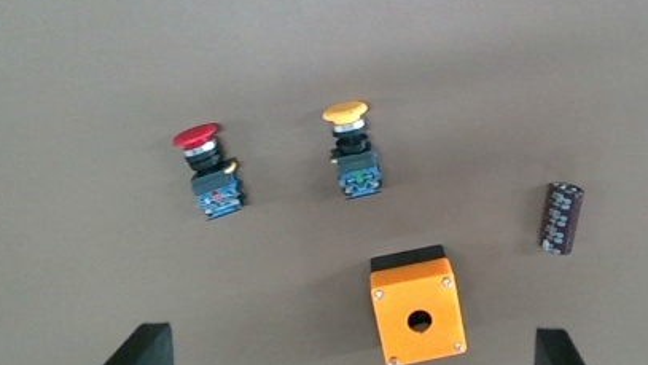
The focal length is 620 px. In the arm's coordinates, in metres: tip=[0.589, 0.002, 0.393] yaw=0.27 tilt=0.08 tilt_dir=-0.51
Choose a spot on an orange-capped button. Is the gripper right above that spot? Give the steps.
Orange-capped button: at (352, 147)
Spot straight below the gripper: (358, 115)
Offset right in the picture ≈ -0.005 m
Offset up in the picture ≈ -0.029 m
Picture right, in the arm's axes = (cos(yaw), sin(yaw)) = (cos(0.27), sin(0.27)) = (0.964, 0.267)
Picture up, in the arm's axes = (-sin(yaw), cos(yaw)) = (-0.267, 0.964)
Move = offset right × picture right + offset up × picture up = -0.005 × (0.964, 0.267) + (-0.029) × (-0.267, 0.964) = (0.003, -0.029) m
New position = tip + move = (0.589, 0.002) + (0.003, -0.029) = (0.592, -0.027) m
Length of the move = √(0.003² + (-0.029)²) = 0.029 m
Lined up (within 0.02 m)? 0.029 ≥ 0.02, so no
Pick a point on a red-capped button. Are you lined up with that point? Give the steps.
Red-capped button: at (206, 166)
Spot straight below the gripper: (358, 115)
Offset right in the picture ≈ -0.131 m
Offset up in the picture ≈ -0.043 m
Picture right, in the arm's axes = (cos(yaw), sin(yaw)) = (cos(0.27), sin(0.27)) = (0.964, 0.267)
Picture up, in the arm's axes = (-sin(yaw), cos(yaw)) = (-0.267, 0.964)
Move = offset right × picture right + offset up × picture up = -0.131 × (0.964, 0.267) + (-0.043) × (-0.267, 0.964) = (-0.115, -0.076) m
New position = tip + move = (0.589, 0.002) + (-0.115, -0.076) = (0.474, -0.074) m
Length of the move = √((-0.115)² + (-0.076)²) = 0.138 m
Lined up (within 0.02 m)? 0.138 ≥ 0.02, so no
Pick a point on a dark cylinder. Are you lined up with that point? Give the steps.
Dark cylinder: at (561, 217)
Spot straight below the gripper: (358, 115)
Offset right in the picture ≈ 0.182 m
Offset up in the picture ≈ -0.100 m
Picture right, in the arm's axes = (cos(yaw), sin(yaw)) = (cos(0.27), sin(0.27)) = (0.964, 0.267)
Picture up, in the arm's axes = (-sin(yaw), cos(yaw)) = (-0.267, 0.964)
Move = offset right × picture right + offset up × picture up = 0.182 × (0.964, 0.267) + (-0.100) × (-0.267, 0.964) = (0.202, -0.048) m
New position = tip + move = (0.589, 0.002) + (0.202, -0.048) = (0.791, -0.046) m
Length of the move = √(0.202² + (-0.048)²) = 0.208 m
Lined up (within 0.02 m)? 0.208 ≥ 0.02, so no
